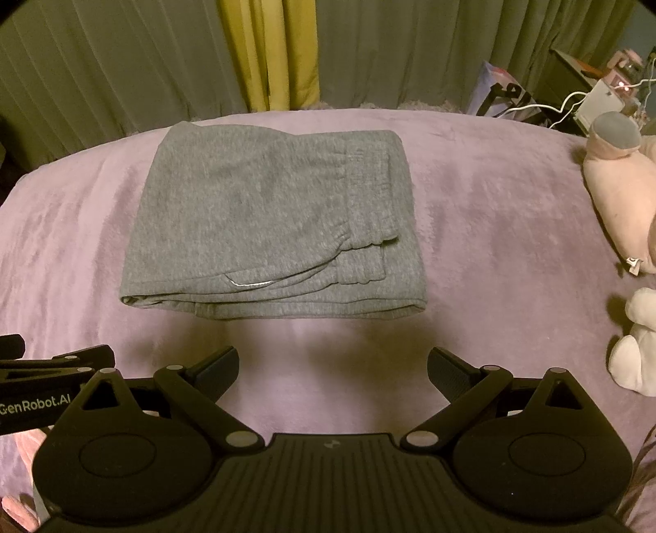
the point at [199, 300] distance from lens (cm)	31.2
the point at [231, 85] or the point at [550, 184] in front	point at [550, 184]
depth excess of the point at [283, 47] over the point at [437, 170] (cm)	44.0
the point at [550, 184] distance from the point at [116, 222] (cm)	74.6
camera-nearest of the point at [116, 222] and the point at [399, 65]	point at [116, 222]
